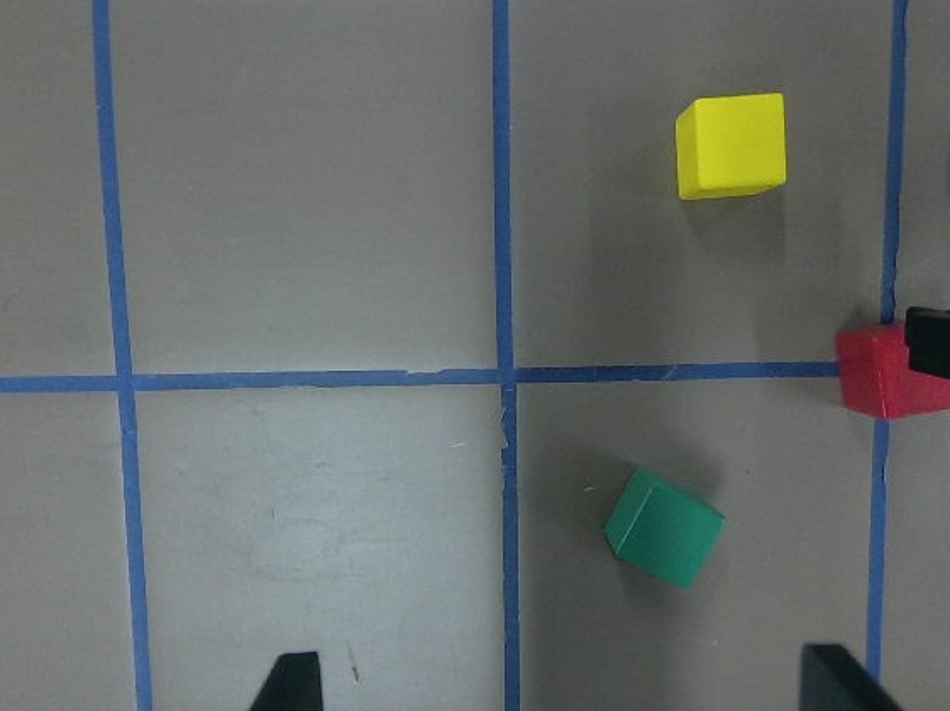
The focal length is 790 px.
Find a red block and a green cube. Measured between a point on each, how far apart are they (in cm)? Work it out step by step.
Red block: at (883, 388), depth ≈ 45.0 cm
Green cube: at (664, 532), depth ≈ 45.7 cm
Gap in the image plane ≈ 14.9 cm
Depth gap = 45.7 - 45.0 = 0.7 cm
Straight-line distance = sqrt(gap in the image plane^2 + depth gap^2) = sqrt(14.9^2 + 0.7^2) = 14.9 cm
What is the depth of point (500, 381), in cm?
49.6
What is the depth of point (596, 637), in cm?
51.5
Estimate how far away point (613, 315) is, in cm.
49.3
